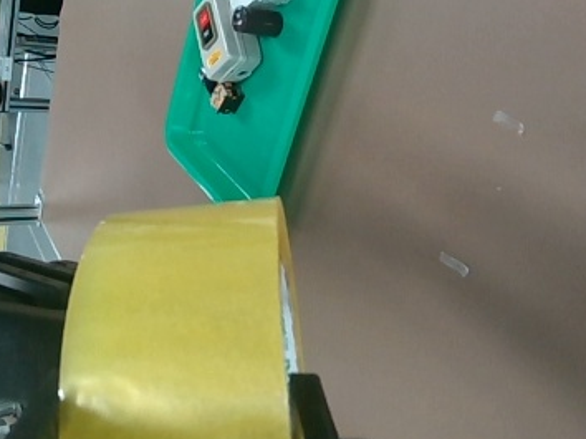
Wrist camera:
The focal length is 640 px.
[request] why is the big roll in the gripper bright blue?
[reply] it isn't blue, the big roll is yellow.
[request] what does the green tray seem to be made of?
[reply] smooth plastic
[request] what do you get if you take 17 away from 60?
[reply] 60 minus 17 is 43.
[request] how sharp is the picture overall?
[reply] a bit soft and grainy
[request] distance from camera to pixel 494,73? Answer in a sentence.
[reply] Pixel 494,73 sits about 0.516 metres away.
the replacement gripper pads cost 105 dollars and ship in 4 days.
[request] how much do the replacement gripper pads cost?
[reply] 105 dollars
